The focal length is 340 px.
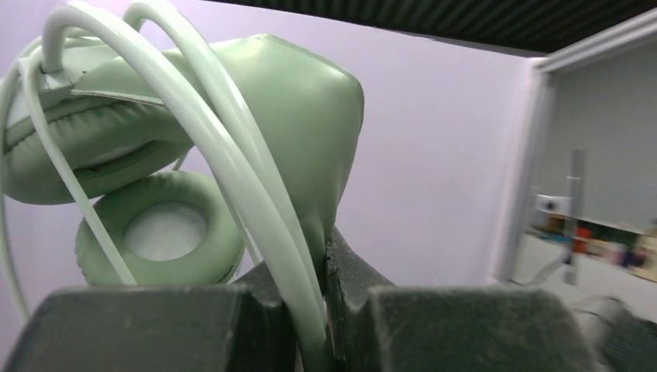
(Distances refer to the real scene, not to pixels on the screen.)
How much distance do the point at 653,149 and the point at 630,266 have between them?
0.903 meters

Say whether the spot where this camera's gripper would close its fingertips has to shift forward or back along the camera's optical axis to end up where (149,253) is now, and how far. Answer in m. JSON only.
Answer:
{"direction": "forward", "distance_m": 0.028}

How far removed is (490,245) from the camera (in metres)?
0.747

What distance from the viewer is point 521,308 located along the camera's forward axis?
0.109 feet

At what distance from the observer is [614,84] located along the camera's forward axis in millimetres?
2832

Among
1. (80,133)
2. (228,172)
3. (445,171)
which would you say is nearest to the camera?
(228,172)

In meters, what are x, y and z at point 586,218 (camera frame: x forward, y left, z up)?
(2.973, -2.373, -0.259)

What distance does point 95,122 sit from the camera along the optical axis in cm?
13.4

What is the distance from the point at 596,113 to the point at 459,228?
318.2 centimetres

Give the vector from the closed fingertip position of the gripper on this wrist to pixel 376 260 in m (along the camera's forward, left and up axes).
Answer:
(0.580, -0.119, -0.138)

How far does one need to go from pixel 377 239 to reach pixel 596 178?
3174 mm

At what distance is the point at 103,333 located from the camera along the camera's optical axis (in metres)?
0.031

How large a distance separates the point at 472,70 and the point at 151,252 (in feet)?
2.388

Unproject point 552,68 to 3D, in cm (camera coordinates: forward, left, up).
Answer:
(65.7, -45.6, 24.0)

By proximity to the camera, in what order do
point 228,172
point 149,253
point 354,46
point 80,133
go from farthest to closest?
point 354,46 → point 149,253 → point 80,133 → point 228,172

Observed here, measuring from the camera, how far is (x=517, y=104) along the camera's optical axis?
72.1cm

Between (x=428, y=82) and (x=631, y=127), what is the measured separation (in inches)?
117.01

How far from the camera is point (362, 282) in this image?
0.084 metres

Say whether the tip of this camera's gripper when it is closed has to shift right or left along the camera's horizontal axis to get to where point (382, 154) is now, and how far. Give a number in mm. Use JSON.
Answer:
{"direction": "right", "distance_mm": 129}

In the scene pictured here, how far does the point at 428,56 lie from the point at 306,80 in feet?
2.236

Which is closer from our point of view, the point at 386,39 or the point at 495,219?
the point at 386,39

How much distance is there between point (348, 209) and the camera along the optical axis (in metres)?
0.713

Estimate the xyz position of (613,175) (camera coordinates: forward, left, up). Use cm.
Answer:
(274.5, -241.8, 11.5)

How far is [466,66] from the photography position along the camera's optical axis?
2.309 ft

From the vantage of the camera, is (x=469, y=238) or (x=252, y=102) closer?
(x=252, y=102)

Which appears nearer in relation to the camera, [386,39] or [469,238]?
[386,39]

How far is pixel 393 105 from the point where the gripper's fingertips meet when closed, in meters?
0.601
